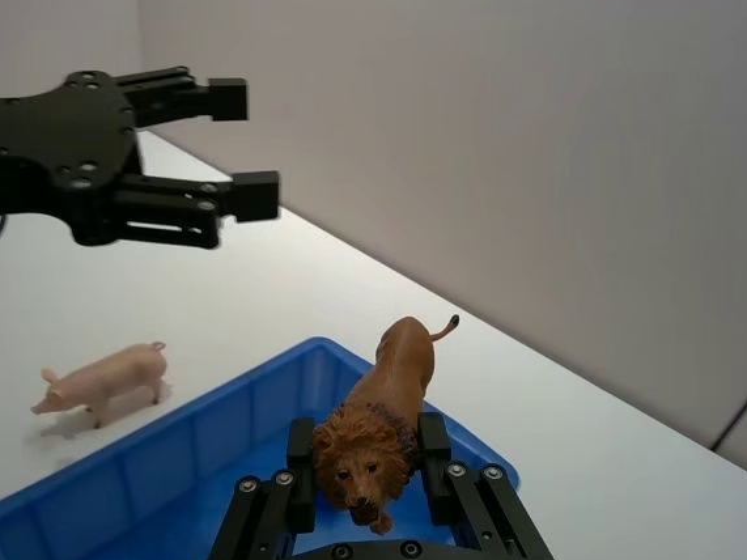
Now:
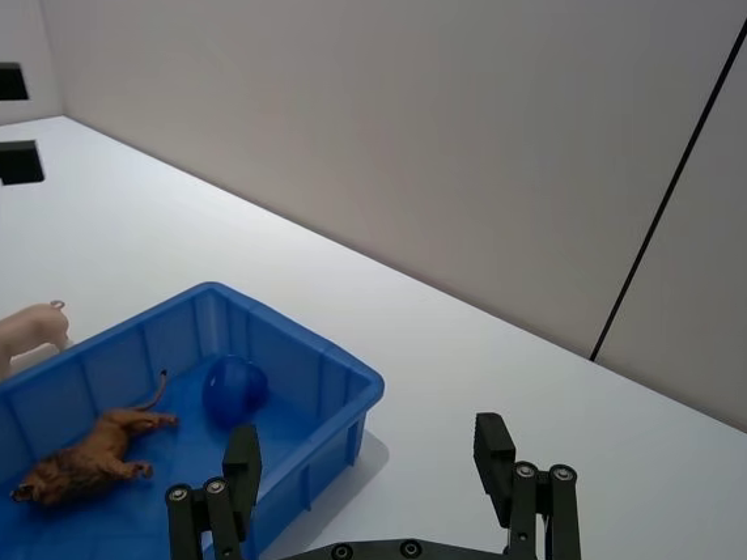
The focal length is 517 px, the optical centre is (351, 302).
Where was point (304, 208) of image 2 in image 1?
[394, 251]
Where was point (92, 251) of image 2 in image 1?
[180, 281]
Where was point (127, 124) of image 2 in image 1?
[213, 147]
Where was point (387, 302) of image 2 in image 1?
[486, 365]
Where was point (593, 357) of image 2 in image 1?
[714, 448]
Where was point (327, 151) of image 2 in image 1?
[429, 197]
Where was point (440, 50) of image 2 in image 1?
[575, 108]
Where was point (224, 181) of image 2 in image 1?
[309, 214]
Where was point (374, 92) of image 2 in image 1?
[492, 143]
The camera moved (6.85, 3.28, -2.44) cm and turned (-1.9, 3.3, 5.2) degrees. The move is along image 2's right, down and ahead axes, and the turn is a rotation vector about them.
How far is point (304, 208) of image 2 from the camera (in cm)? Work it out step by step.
Match in image 1: (394, 251)
Lens distortion: small
Corrected for the turn = (394, 251) rotated by (1.9, -3.3, -5.2) degrees = (359, 231)
Parallax in x = 359 - 304 = 55 px
Pixels from centre = 359 - 351 = 8 px
Depth = (focal length * move right - pixels from centre * move ahead) / parallax = (517 * 6.85 - 8 * (-2.44)) / 55 = (3541.45 - (-19.52)) / 55 = 3560.97 / 55 = 64.7 cm
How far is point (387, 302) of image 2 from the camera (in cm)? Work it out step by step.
Match in image 1: (486, 365)
Lens distortion: small
Corrected for the turn = (486, 365) rotated by (1.9, -3.3, -5.2) degrees = (459, 336)
Parallax in x = 459 - 387 = 72 px
Pixels from centre = 459 - 351 = 108 px
Depth = (focal length * move right - pixels from centre * move ahead) / parallax = (517 * 6.85 - 108 * (-2.44)) / 72 = (3541.45 - (-263.52)) / 72 = 3804.97 / 72 = 52.8 cm
